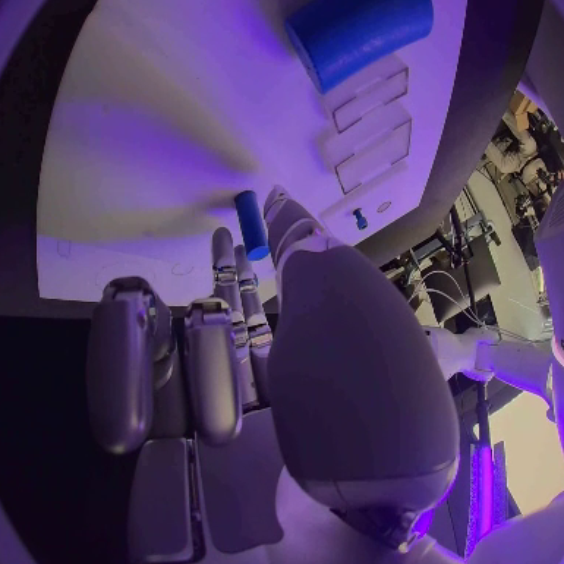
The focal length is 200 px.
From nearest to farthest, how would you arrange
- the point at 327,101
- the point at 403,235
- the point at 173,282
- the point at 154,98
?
the point at 154,98 → the point at 327,101 → the point at 173,282 → the point at 403,235

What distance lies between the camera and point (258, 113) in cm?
10.1

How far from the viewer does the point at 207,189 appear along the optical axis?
135 millimetres

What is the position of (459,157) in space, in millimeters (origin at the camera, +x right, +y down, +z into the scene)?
(278, -163, 213)

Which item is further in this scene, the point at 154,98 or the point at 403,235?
the point at 403,235

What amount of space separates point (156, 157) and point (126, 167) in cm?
1.8

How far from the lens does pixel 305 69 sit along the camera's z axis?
8.2cm

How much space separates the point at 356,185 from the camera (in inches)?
6.58

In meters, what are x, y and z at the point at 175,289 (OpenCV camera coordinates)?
(-0.133, 0.007, 0.227)

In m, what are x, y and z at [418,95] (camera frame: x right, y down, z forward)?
(0.108, -0.123, 0.110)

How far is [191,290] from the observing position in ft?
0.809

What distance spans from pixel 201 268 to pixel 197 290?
0.046 metres

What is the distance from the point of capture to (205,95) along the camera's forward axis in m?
0.081

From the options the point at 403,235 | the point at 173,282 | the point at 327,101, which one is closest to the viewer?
the point at 327,101

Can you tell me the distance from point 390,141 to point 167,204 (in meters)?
0.176

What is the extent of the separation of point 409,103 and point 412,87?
0.046 feet

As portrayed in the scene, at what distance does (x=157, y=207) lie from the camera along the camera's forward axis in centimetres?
12.5

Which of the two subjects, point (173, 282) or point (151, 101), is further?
point (173, 282)

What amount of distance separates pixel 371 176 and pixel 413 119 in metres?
0.065

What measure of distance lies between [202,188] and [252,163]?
3.9cm

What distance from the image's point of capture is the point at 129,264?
0.522 feet

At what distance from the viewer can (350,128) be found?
0.118 metres

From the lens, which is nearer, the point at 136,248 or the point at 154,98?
the point at 154,98
